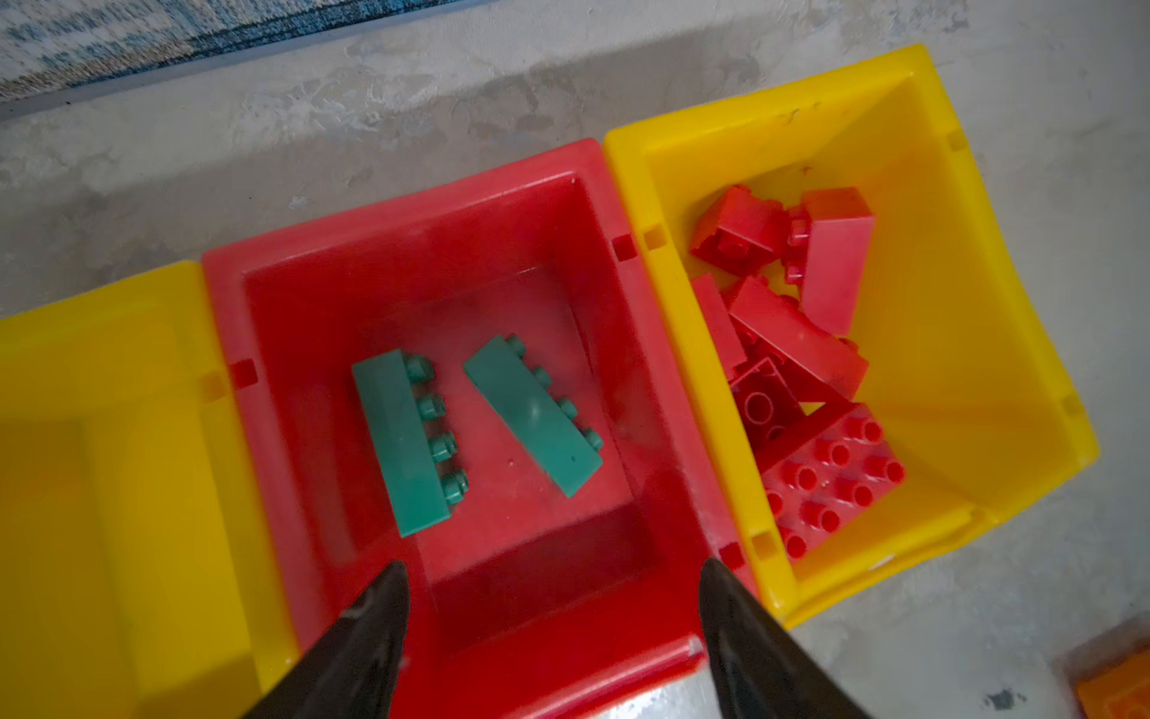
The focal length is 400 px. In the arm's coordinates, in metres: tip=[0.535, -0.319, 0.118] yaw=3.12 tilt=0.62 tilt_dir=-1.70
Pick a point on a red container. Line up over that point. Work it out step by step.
Red container: pixel (405, 217)
Where the gripper would land: (533, 498)
Gap right in the image ≈ -0.041 m
Gap up in the image ≈ 0.089 m
Image right, in the arm's axes = (cos(yaw), sin(yaw)) = (cos(3.12), sin(3.12)) = (-1.000, 0.022)
Image up, in the arm's axes = (-sin(yaw), cos(yaw)) = (-0.022, -1.000)
Move = gap right × image right + gap up × image up = -0.041 × (-1.000, 0.022) + 0.089 × (-0.022, -1.000) = (0.039, -0.090) m
New position = tip + move = (0.535, -0.319) + (0.039, -0.090) = (0.574, -0.409) m
Length of the move = √(0.039² + (-0.090)²) = 0.098 m
Lined up before moving (within 0.02 m)? 0.098 ≥ 0.02, so no
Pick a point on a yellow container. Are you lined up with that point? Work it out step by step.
Yellow container: pixel (933, 312)
Where the gripper would land: (533, 498)
Gap right in the image ≈ 0.149 m
Gap up in the image ≈ 0.070 m
Image right, in the arm's axes = (cos(yaw), sin(yaw)) = (cos(3.12), sin(3.12)) = (-1.000, 0.022)
Image up, in the arm's axes = (-sin(yaw), cos(yaw)) = (-0.022, -1.000)
Move = gap right × image right + gap up × image up = 0.149 × (-1.000, 0.022) + 0.070 × (-0.022, -1.000) = (-0.151, -0.067) m
New position = tip + move = (0.535, -0.319) + (-0.151, -0.067) = (0.384, -0.386) m
Length of the move = √((-0.151)² + (-0.067)²) = 0.165 m
Lined up (within 0.02 m)? 0.165 ≥ 0.02, so no
